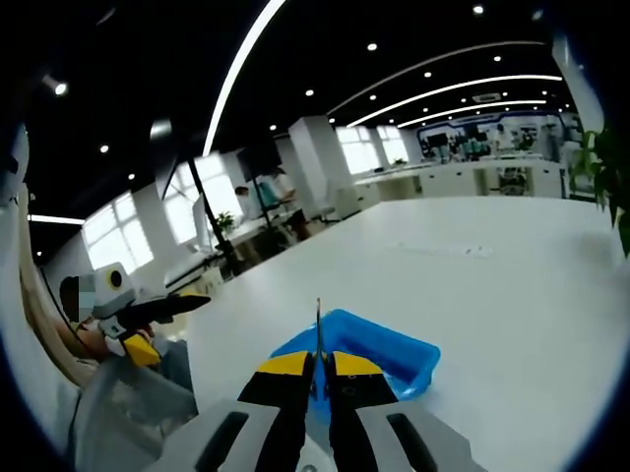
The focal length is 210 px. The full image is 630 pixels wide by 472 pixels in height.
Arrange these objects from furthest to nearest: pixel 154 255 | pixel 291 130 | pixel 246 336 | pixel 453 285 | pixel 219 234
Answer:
pixel 291 130, pixel 154 255, pixel 219 234, pixel 246 336, pixel 453 285

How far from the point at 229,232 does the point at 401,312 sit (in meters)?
2.805

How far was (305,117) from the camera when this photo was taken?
357.9 cm

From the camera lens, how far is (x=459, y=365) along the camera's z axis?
176 mm

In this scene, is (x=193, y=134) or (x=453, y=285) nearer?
(x=453, y=285)

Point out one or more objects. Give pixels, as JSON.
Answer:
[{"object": "tweezers", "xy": [318, 325]}]

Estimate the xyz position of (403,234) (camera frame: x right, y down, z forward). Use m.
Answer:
(0.269, -0.056, 0.615)

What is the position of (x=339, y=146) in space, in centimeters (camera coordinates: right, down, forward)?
(46.8, -231.2, 408.4)

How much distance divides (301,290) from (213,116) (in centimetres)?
297.3

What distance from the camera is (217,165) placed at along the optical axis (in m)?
3.790

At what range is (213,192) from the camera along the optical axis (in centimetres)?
380.3

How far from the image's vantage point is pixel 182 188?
343.2cm

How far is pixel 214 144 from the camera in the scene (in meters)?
3.576

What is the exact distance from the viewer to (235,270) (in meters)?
0.952

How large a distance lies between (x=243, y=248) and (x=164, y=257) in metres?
2.055

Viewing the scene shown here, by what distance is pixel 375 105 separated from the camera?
13.017 ft

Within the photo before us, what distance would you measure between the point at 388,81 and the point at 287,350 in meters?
4.440

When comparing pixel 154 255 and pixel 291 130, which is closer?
pixel 154 255
